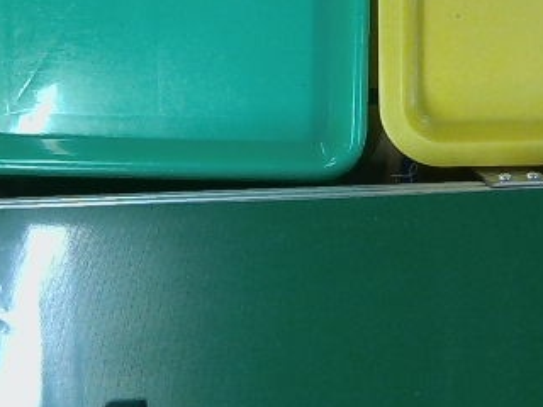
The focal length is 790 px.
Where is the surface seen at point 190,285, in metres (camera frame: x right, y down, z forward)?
(-0.043, 0.044, 0.434)

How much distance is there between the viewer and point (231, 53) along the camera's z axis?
0.475m

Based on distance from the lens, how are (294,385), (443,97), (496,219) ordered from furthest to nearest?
(443,97) > (294,385) > (496,219)

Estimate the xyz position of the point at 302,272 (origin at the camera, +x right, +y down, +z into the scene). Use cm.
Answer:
(1.7, 3.6, 42.7)

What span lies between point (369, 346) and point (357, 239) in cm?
6.0

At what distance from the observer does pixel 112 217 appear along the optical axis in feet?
1.408

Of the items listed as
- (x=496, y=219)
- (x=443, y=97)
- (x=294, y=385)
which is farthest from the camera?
(x=443, y=97)

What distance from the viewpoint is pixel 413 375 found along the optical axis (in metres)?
0.434

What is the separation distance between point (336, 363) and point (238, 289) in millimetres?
67

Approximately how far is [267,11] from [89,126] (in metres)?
0.130

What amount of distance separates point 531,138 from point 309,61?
0.139 m

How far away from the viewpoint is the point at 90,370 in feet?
1.472

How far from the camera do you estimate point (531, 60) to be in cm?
46.3

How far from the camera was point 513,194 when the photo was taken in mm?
409

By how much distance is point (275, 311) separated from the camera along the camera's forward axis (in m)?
0.433

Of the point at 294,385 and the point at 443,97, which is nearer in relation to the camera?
the point at 294,385

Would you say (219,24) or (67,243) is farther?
(219,24)

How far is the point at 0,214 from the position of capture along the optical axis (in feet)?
1.426

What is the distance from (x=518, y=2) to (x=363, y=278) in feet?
0.625

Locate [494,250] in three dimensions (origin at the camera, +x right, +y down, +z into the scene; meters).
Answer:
(0.118, 0.025, 0.416)

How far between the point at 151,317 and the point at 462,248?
171 millimetres

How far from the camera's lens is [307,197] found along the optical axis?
1.369 ft

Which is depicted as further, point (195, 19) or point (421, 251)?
point (195, 19)
